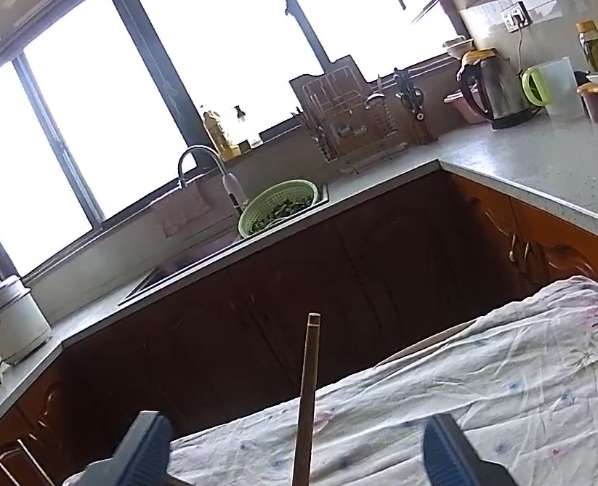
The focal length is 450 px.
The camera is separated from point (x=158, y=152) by 2.02m.
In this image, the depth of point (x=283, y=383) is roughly 1.43m.
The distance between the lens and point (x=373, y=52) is 1.86m.
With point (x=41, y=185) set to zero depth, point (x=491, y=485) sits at -1.99m.
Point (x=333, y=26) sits 1.85m from the camera.
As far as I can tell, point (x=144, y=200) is 2.03m from the camera.
